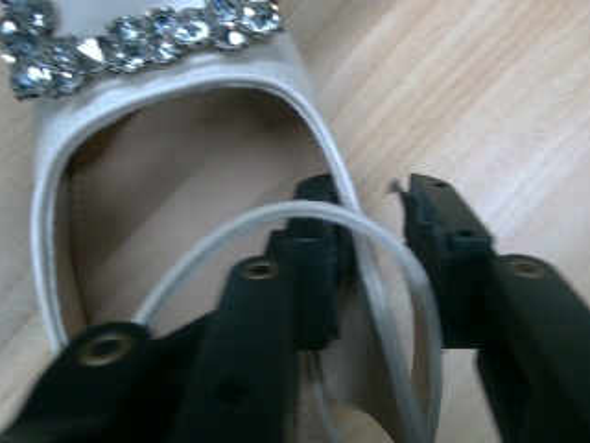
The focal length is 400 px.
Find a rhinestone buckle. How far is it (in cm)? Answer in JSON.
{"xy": [144, 41], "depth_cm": 7.8}
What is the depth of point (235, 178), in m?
0.123
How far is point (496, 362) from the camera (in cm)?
7.4
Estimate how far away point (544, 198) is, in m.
0.133
